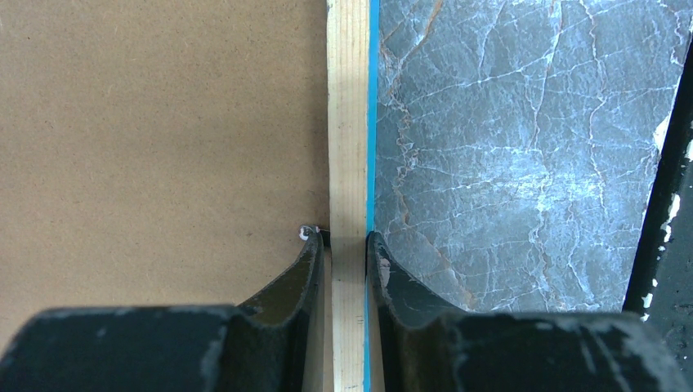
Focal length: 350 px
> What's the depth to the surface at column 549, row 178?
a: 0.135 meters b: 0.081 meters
a
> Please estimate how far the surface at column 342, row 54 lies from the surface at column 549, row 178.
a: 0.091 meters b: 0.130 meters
a
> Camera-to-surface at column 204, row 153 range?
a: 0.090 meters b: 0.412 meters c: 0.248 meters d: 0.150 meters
d
